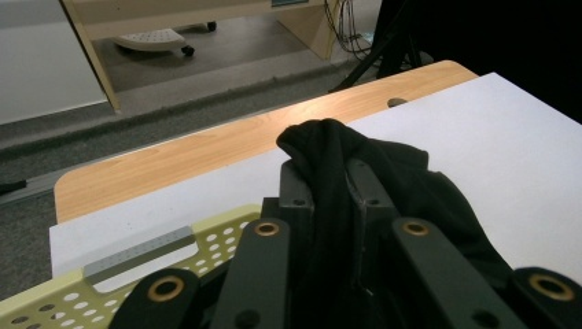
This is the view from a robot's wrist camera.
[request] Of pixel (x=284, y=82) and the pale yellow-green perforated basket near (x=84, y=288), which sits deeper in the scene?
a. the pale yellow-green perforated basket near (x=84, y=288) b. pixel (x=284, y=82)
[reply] b
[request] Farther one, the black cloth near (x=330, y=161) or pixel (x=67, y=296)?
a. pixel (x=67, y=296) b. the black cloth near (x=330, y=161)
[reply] a
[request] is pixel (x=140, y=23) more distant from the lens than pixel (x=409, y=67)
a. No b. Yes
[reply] a
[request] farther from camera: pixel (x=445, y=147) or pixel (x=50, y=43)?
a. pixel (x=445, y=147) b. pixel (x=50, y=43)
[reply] b
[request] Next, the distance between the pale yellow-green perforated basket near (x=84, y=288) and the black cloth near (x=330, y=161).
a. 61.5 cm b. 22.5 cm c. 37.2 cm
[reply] b
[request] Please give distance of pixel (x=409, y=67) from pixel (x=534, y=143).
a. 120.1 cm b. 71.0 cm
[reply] a
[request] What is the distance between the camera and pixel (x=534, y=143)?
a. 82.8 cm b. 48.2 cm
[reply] b
